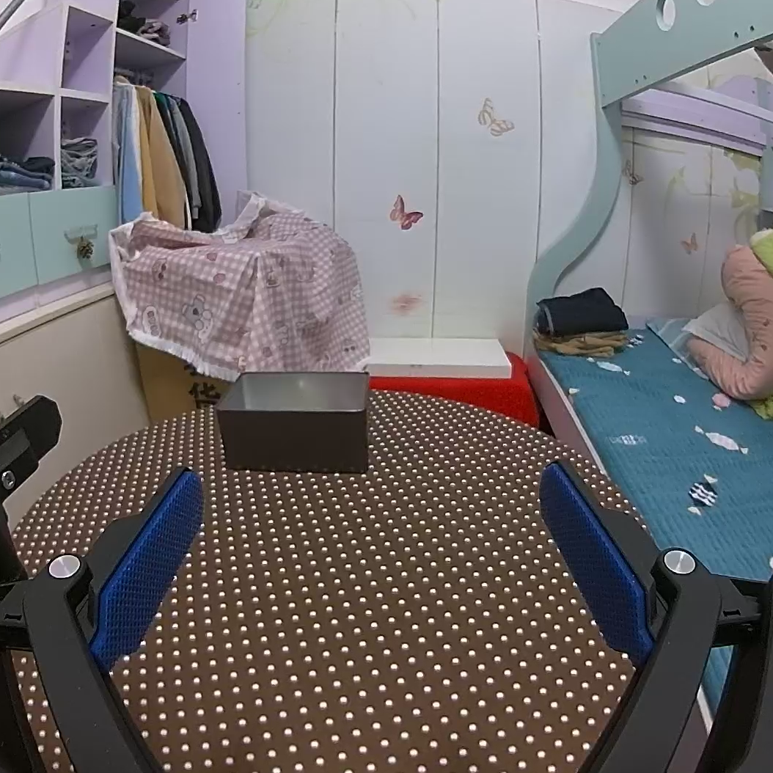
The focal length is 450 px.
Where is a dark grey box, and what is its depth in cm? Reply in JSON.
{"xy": [279, 419], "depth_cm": 41.4}
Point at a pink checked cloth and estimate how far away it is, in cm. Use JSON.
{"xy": [262, 294], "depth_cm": 106.4}
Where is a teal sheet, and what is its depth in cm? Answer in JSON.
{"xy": [739, 489], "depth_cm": 70.3}
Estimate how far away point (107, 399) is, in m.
1.101
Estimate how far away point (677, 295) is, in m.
1.631
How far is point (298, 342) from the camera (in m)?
1.241
